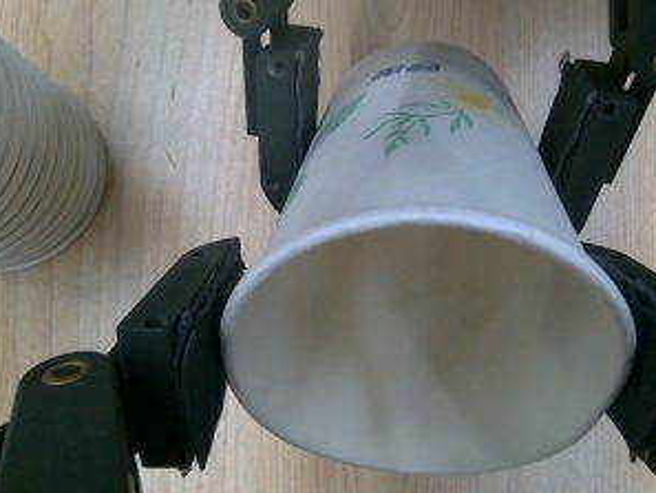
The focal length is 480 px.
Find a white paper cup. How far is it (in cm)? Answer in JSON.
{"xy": [394, 363], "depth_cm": 9.2}
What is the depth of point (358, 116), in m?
0.08
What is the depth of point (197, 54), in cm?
17.9
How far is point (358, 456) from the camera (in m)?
0.09
